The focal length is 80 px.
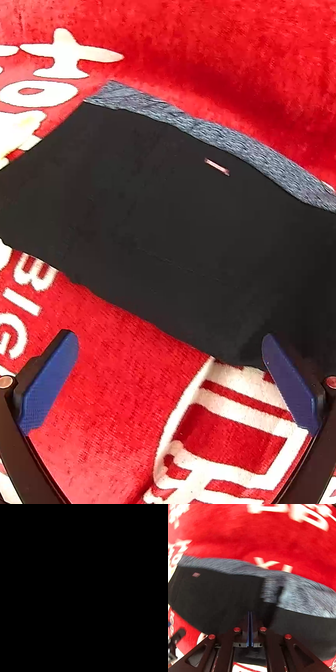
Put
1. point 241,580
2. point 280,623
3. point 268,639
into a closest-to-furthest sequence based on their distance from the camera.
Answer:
point 268,639 → point 280,623 → point 241,580

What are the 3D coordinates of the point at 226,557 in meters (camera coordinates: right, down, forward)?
(-0.081, -0.101, 0.239)

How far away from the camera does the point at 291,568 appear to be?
197mm

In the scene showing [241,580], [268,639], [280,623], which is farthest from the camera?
[241,580]

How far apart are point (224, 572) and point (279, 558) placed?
16.0cm

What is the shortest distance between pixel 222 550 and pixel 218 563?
78mm

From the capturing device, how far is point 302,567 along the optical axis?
194 millimetres

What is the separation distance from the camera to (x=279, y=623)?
122 mm

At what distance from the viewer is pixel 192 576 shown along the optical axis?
0.198 m

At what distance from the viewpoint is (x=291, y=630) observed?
0.114 m

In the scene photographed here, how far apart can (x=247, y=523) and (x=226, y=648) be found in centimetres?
23.4

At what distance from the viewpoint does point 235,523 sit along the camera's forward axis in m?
0.156

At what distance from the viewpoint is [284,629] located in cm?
11.7

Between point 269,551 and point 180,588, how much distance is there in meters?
0.311

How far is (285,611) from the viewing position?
134 mm

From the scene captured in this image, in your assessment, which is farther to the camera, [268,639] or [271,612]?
[271,612]

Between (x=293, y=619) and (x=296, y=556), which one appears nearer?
(x=293, y=619)

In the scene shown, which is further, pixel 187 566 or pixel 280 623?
pixel 187 566

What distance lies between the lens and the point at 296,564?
0.199 meters

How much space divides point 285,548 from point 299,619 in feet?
0.586

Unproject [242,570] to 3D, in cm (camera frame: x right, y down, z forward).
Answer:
(-2.2, -4.3, 18.6)

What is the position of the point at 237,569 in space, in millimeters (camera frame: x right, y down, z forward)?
(-35, -45, 189)

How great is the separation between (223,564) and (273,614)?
174mm
